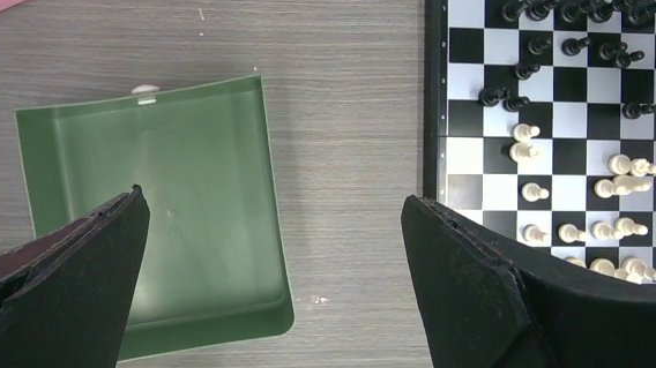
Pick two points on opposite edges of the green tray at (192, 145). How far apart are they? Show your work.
Actual size ≈ 20.4 cm
Opposite edges: (138, 95), (174, 350)
Size in the image = √((174 − 138)² + (350 − 95)²) = 258 px
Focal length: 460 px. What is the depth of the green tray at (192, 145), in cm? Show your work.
Distance = focal length × actual size / size in the image = 460 × 20.4 / 258 = 36.4 cm
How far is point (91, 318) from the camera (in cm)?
10.2
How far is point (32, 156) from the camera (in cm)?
34.7
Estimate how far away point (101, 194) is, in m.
0.39
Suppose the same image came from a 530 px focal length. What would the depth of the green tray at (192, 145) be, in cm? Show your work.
Distance = focal length × actual size / size in the image = 530 × 20.4 / 258 = 41.9 cm
